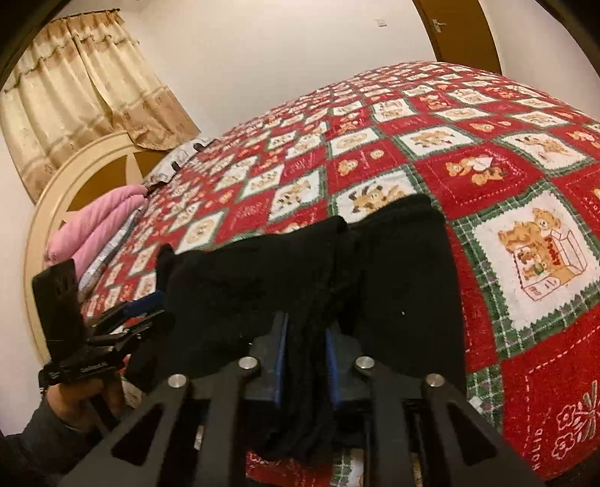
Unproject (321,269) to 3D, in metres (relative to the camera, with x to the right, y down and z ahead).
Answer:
(0.011, 0.014, 0.124)

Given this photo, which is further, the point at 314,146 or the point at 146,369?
the point at 314,146

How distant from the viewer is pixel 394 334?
0.298 ft

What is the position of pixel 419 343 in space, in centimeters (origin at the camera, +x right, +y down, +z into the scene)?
(5.1, 4.2, 8.3)

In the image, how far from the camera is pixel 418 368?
0.08m

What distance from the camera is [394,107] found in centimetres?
39.3

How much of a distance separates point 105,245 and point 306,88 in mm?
2119

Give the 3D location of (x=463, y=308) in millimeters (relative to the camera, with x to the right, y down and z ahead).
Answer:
(84, 32, 95)

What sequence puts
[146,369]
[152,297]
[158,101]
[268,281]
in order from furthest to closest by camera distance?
1. [158,101]
2. [152,297]
3. [146,369]
4. [268,281]

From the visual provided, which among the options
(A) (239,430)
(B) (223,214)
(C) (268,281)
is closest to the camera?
(A) (239,430)

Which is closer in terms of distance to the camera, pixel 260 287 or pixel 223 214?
pixel 260 287

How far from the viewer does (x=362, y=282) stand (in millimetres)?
114

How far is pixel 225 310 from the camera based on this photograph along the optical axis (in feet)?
0.48

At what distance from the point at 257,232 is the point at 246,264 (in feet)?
0.41

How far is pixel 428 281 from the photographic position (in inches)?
3.90

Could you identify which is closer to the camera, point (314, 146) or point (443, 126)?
point (443, 126)

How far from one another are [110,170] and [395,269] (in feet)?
5.06

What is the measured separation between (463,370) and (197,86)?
2665 mm

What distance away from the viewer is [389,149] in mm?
249

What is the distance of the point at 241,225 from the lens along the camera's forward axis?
0.998 ft

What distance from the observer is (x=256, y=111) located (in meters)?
2.07

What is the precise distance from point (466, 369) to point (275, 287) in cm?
11.2

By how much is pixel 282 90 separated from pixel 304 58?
40.5 centimetres
